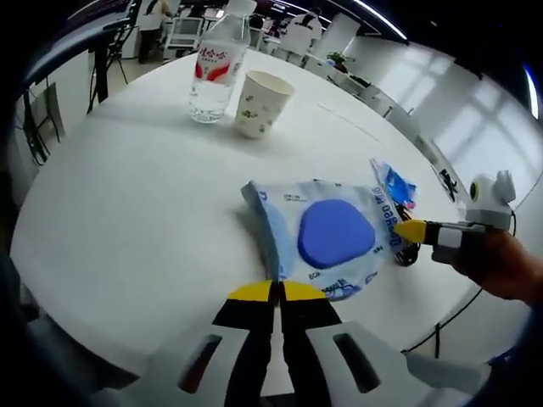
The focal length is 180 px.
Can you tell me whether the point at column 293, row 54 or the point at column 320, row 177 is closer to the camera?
the point at column 320, row 177
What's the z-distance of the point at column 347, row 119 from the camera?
~48.5 cm
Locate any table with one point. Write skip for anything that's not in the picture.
column 126, row 211
